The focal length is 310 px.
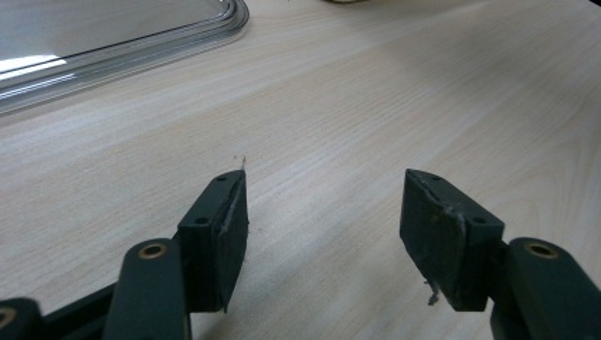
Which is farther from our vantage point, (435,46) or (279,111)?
(435,46)

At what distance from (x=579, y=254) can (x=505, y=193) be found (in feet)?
0.13

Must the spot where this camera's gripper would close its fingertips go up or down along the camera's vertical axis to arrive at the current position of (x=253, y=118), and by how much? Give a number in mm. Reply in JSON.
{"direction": "up", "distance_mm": 32}

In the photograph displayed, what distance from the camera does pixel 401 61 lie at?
205mm

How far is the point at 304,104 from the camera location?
159 mm

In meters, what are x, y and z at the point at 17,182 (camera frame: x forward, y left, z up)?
(0.104, 0.097, -0.004)

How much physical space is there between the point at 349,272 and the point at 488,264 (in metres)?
0.05

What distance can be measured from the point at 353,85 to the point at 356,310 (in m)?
0.12

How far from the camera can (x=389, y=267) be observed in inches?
4.63

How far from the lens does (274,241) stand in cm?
11.3

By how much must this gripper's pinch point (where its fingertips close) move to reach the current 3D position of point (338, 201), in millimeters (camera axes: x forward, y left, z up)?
(16, -6, -6)

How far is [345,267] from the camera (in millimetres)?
114

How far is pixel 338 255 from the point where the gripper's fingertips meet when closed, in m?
0.03

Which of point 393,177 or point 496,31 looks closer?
point 393,177

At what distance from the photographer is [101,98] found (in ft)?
0.43

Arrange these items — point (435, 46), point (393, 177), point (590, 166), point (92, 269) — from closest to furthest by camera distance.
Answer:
point (92, 269), point (393, 177), point (590, 166), point (435, 46)

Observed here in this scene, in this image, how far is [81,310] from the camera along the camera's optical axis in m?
0.06

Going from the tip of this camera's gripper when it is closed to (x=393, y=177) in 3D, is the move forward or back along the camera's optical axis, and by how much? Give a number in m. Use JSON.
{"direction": "forward", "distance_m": 0.030}

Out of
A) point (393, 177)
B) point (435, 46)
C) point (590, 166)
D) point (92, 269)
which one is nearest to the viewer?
point (92, 269)

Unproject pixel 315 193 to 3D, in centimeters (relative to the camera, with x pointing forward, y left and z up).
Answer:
(12.9, -0.6, -1.0)

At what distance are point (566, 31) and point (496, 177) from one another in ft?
0.85

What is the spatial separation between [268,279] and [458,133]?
0.445 feet

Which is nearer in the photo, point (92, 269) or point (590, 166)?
point (92, 269)

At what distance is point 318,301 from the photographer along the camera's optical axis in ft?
0.34

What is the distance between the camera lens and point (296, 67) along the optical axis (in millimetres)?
175

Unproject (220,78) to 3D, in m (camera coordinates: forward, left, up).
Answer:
(0.156, 0.041, 0.047)

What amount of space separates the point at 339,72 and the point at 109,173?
13.0 cm
